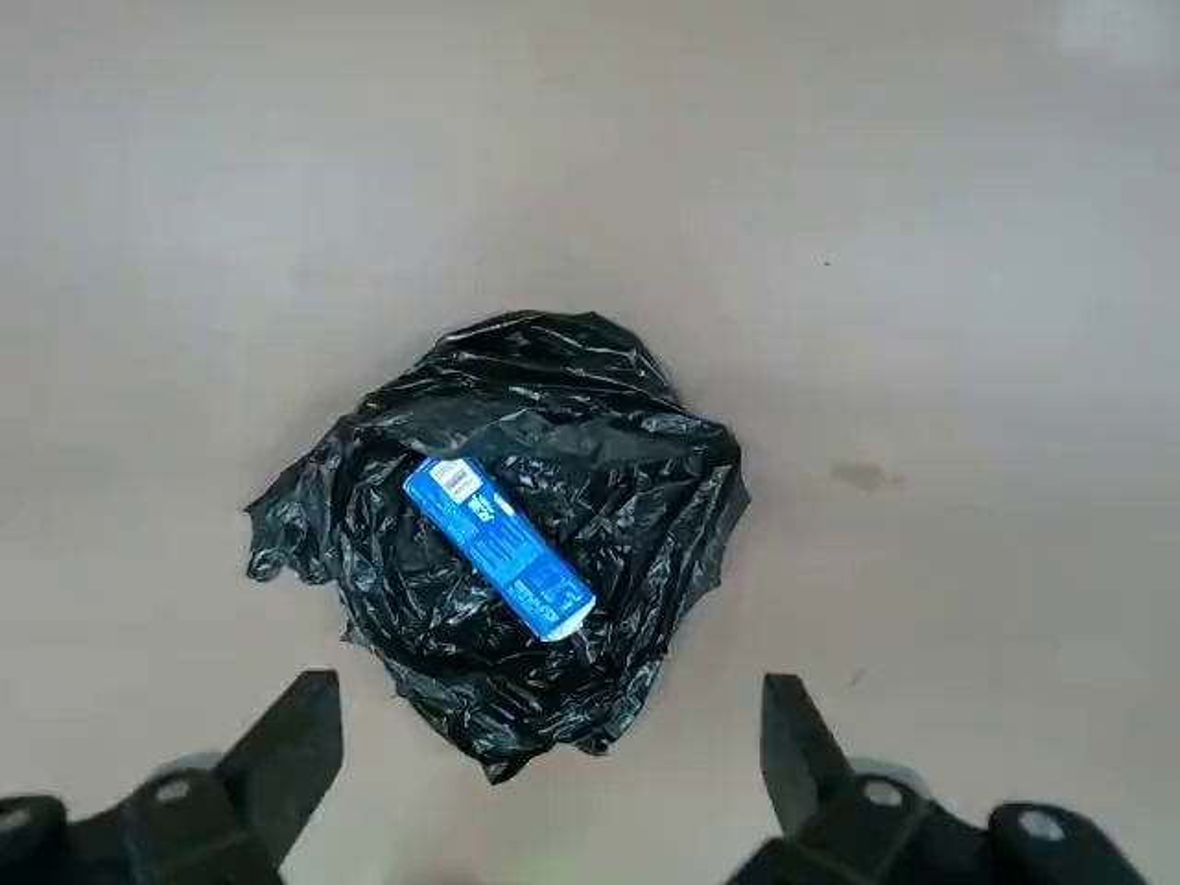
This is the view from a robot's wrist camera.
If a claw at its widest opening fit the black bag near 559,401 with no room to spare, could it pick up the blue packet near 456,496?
yes
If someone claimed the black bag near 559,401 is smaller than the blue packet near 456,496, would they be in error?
yes
